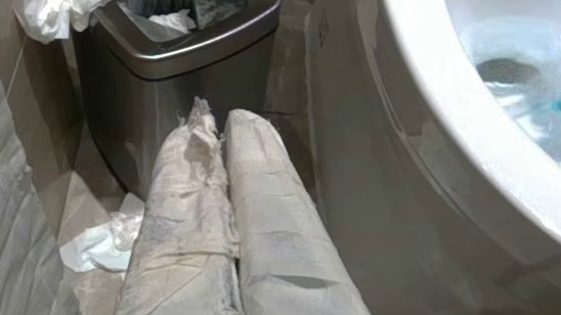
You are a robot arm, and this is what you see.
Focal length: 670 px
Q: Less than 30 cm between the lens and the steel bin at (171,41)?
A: no
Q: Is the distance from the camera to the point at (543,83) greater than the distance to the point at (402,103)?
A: yes
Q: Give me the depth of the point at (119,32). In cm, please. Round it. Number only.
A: 62
